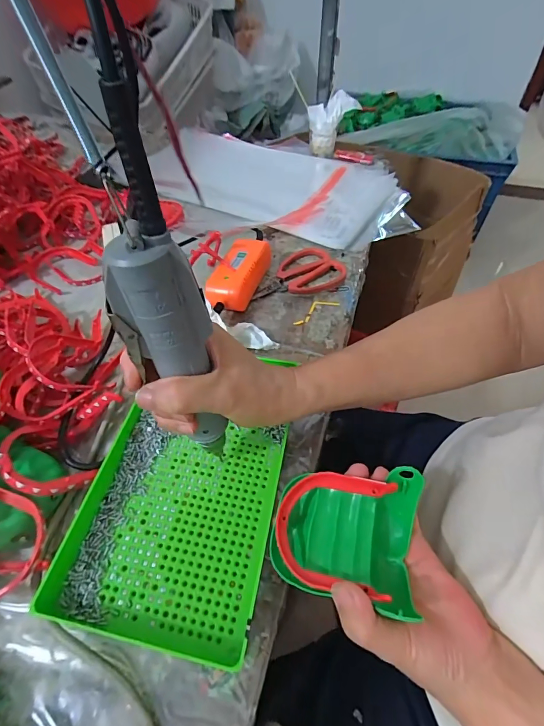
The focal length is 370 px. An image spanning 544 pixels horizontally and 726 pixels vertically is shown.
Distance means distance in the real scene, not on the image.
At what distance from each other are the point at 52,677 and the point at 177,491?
0.468 ft

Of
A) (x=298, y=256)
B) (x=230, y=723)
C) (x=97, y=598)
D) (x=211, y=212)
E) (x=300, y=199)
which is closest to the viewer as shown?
(x=230, y=723)

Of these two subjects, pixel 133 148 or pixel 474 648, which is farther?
pixel 474 648

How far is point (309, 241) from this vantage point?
57.5 cm

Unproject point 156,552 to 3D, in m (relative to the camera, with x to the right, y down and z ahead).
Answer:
(-0.091, 0.150, 0.295)

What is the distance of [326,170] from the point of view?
729mm

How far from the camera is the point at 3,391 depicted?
0.346 metres

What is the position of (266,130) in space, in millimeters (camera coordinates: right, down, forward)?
(-32, -1485, 2377)

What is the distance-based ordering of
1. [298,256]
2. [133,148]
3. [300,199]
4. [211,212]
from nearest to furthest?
[133,148] < [298,256] < [211,212] < [300,199]

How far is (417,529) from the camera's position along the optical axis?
11.34 inches

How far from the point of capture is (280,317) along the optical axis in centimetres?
47.8

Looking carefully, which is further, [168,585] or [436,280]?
[436,280]

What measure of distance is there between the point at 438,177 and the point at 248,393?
1.266 metres

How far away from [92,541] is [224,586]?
112mm

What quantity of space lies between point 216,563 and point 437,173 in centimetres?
131.4

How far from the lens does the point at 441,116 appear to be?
5.249 feet

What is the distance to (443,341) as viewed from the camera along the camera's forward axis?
0.310 meters

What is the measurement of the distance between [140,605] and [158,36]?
234.8 centimetres

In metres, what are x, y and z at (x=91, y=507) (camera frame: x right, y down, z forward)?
(-0.148, 0.118, 0.305)

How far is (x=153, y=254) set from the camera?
171 millimetres

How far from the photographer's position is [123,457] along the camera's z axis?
33.5 centimetres

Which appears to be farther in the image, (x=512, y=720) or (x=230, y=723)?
(x=230, y=723)

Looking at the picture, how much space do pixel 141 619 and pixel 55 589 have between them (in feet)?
0.211
